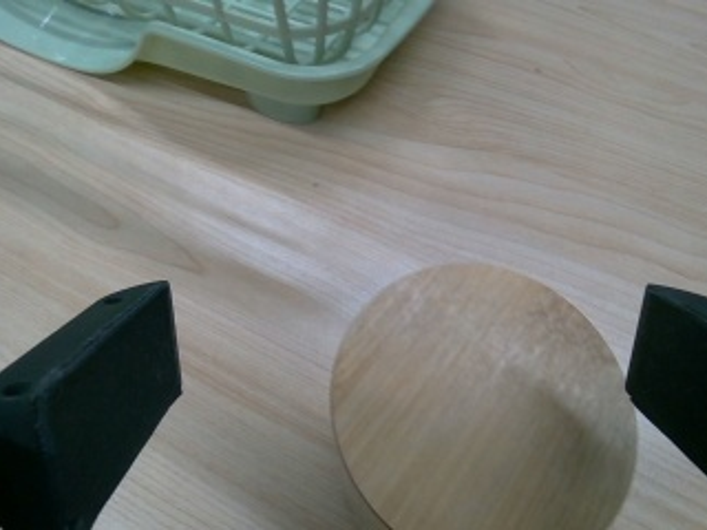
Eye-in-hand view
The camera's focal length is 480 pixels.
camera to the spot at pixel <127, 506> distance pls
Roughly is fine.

17 centimeters

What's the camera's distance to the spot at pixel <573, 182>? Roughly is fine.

25 centimeters

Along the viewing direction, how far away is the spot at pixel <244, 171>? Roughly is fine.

25 centimeters

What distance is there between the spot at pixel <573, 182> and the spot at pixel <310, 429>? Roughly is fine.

18 centimeters

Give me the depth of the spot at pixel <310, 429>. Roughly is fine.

19 centimeters

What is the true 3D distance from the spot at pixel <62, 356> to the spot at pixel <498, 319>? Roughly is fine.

9 centimeters

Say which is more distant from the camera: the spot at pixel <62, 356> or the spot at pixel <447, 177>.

the spot at pixel <447, 177>

